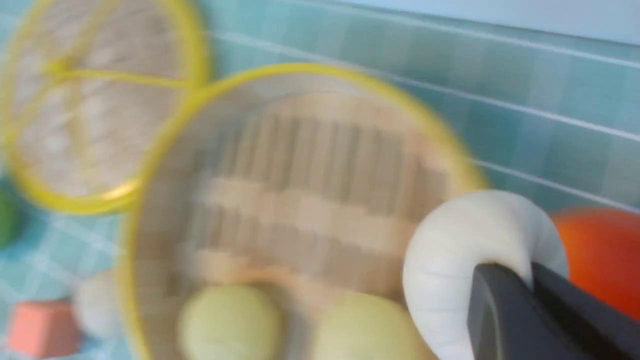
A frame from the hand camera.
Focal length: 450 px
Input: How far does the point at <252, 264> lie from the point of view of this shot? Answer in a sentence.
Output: The point at <252, 264> sits 0.289 m from the camera.
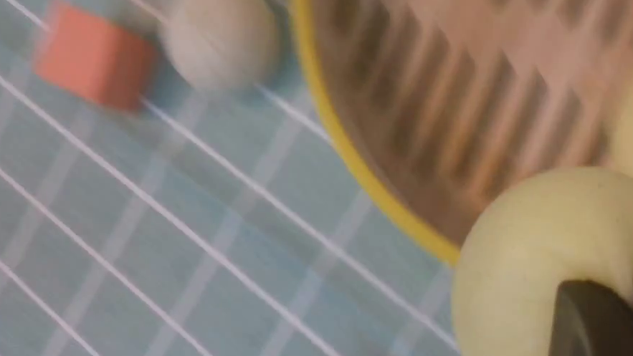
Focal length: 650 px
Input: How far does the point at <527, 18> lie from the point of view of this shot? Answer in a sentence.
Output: The point at <527, 18> sits 0.247 m from the camera.
